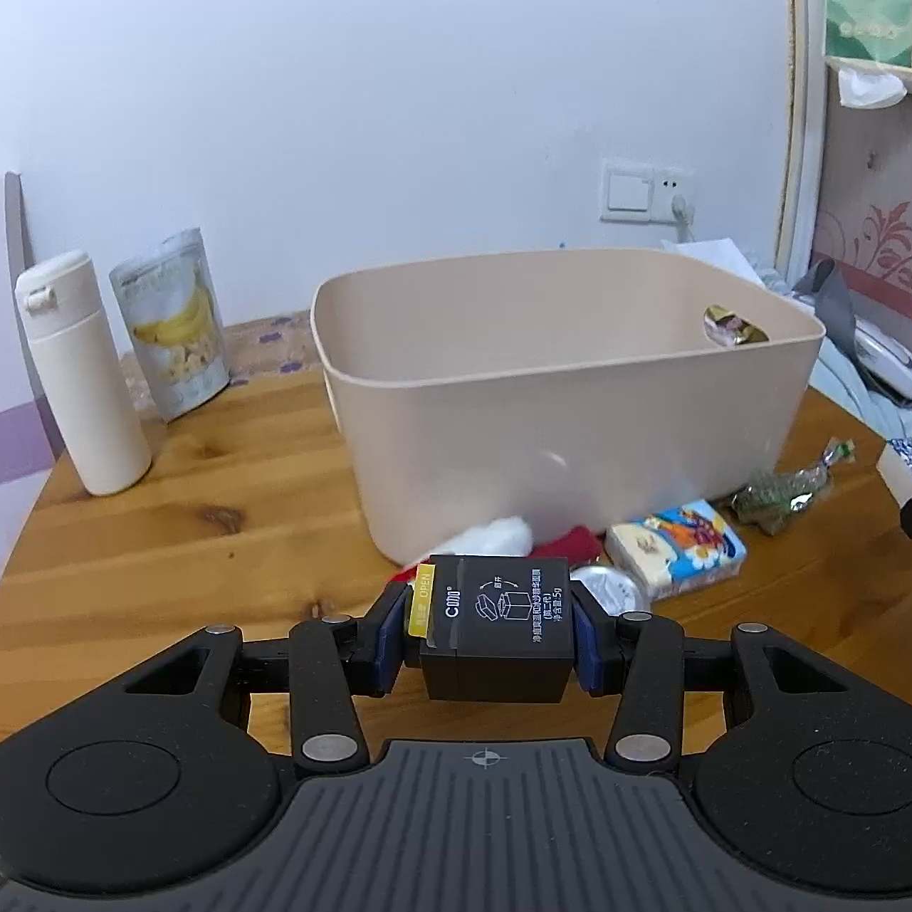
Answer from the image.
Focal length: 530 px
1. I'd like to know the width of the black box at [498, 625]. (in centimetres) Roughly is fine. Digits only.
4
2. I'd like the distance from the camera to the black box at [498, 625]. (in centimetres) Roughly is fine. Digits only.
12
